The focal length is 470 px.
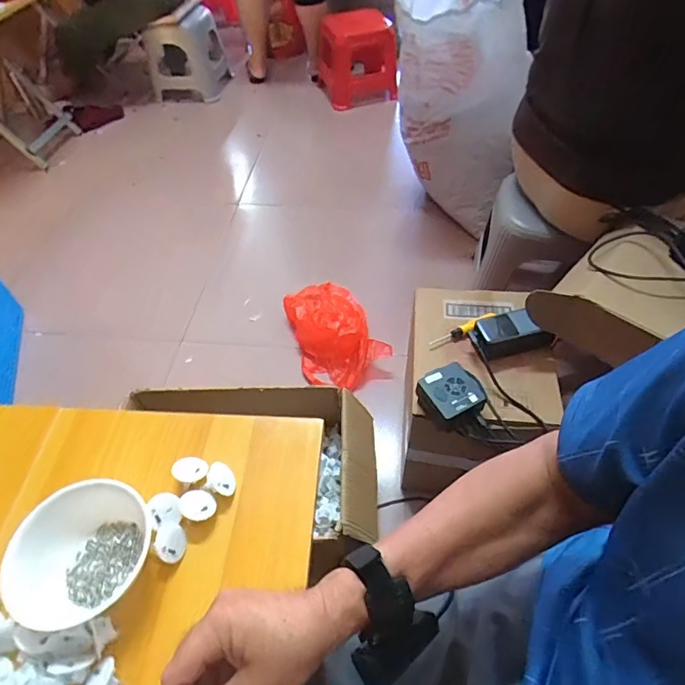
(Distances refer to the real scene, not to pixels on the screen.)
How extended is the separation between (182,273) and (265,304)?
4.034ft

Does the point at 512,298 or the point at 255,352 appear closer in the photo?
the point at 512,298

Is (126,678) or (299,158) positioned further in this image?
(299,158)

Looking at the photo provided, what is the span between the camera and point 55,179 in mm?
1793

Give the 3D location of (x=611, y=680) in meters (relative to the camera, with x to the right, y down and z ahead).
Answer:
(0.174, 0.219, 0.303)

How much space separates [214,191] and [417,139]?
1.118 metres

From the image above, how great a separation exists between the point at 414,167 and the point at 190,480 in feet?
3.648

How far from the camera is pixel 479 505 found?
37.3cm

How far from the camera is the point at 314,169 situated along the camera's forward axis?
1.639 m

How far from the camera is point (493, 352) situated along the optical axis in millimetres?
750

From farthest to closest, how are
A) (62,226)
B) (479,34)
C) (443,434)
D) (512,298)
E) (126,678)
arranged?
(62,226) → (479,34) → (512,298) → (443,434) → (126,678)

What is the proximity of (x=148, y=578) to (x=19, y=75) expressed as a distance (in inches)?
72.65

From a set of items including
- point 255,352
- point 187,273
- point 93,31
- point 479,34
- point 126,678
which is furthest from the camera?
point 187,273

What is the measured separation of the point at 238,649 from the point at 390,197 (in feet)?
4.172

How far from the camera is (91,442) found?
490 mm

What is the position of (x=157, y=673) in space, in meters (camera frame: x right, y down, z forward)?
(-0.150, 0.269, 0.379)

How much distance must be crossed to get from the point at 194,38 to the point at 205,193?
59.1cm

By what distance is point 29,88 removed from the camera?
1615 mm

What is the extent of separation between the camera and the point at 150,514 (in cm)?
42.9

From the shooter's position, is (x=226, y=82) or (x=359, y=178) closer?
(x=359, y=178)

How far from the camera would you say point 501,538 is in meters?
0.368

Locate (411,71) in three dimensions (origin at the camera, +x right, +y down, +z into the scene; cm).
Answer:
(15.9, -62.1, 106.9)

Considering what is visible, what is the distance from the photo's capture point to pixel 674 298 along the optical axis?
2.096 feet
